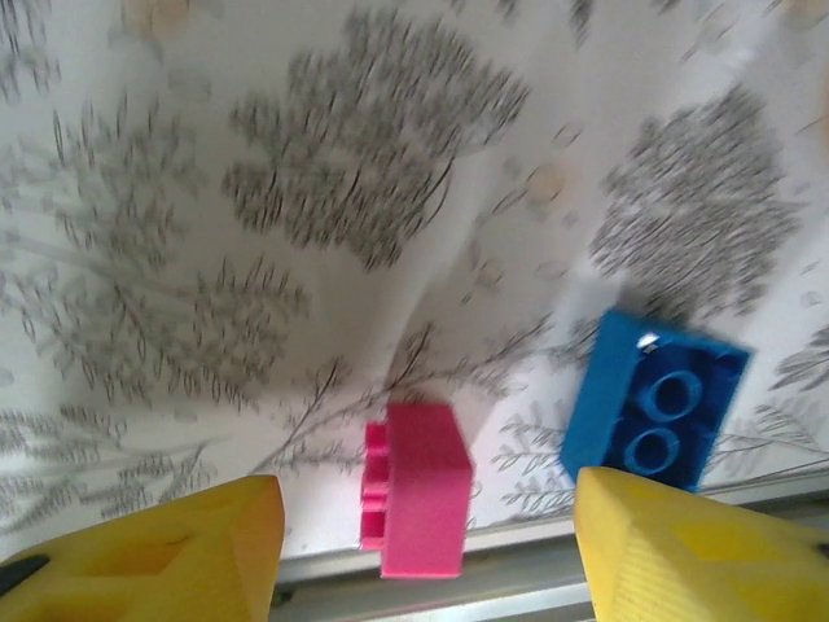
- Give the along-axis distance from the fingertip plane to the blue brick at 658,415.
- 0.034 metres
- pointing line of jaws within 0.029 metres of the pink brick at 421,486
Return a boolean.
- true
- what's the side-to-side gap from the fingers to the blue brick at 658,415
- right: 0.059 metres
